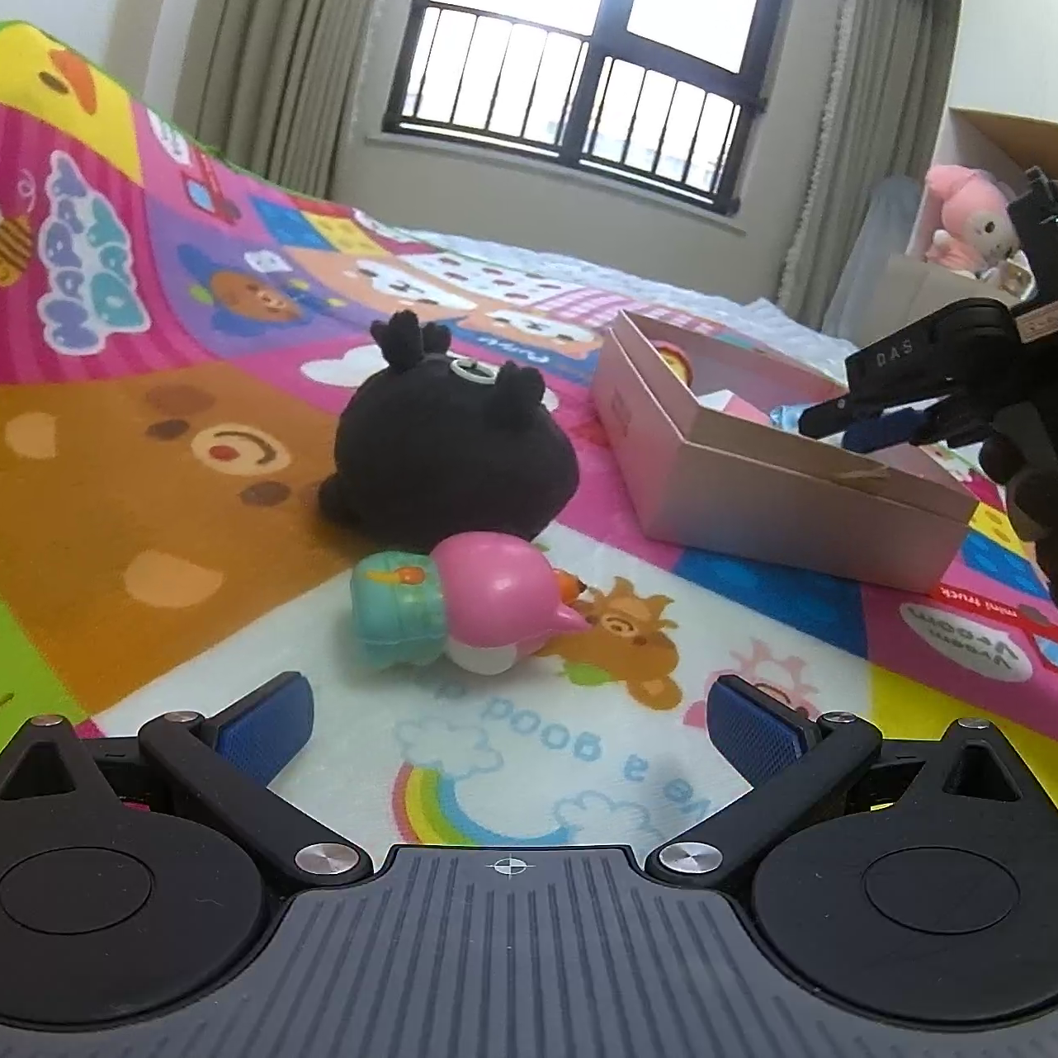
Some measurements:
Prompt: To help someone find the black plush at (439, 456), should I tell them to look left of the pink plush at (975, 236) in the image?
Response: yes

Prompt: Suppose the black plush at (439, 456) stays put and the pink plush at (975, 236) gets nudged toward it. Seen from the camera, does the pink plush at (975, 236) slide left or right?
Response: left

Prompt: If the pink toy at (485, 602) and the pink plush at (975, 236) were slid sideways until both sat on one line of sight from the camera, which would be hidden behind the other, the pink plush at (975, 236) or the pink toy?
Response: the pink plush

